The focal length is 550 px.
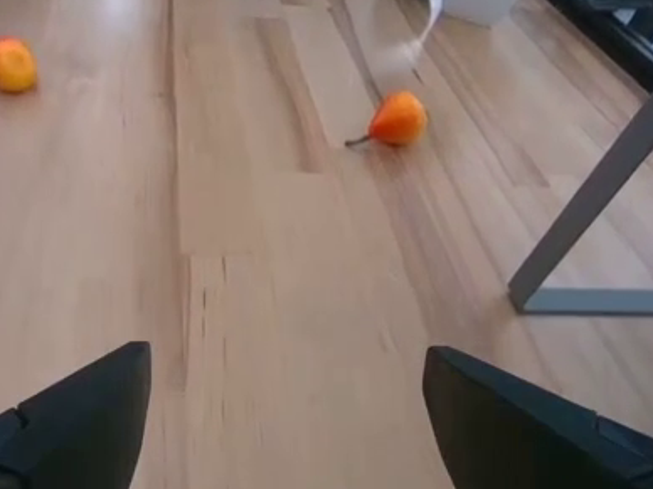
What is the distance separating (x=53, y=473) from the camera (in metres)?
0.059

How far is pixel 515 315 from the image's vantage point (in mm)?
279

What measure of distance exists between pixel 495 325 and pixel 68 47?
326 millimetres

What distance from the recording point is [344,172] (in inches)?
13.05

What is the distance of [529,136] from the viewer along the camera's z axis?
40.3 cm

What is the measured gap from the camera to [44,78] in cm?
33.6

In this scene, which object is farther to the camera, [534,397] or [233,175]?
[233,175]

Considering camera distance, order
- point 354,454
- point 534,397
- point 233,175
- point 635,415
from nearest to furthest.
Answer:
1. point 534,397
2. point 354,454
3. point 635,415
4. point 233,175

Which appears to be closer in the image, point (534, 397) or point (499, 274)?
point (534, 397)

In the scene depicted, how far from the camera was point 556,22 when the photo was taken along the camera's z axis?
56.7 centimetres

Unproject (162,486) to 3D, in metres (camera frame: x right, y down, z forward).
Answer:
(-0.057, 0.084, 0.182)

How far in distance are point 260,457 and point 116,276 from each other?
0.105 meters

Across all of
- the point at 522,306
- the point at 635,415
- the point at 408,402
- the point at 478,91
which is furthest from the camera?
the point at 478,91

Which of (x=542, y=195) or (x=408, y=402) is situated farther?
(x=542, y=195)

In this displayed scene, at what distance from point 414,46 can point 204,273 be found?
0.306m

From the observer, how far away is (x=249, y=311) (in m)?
0.244

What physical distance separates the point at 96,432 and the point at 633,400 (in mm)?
253

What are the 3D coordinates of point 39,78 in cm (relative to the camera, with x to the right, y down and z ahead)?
(-18.3, -10.7, 33.5)

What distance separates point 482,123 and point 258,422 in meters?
0.280

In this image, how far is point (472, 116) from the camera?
0.406 metres

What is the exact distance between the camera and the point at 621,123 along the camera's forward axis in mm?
443

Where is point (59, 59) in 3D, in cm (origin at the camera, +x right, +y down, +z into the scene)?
(-17.9, -12.5, 35.6)

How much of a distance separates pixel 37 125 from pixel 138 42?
12.0 centimetres
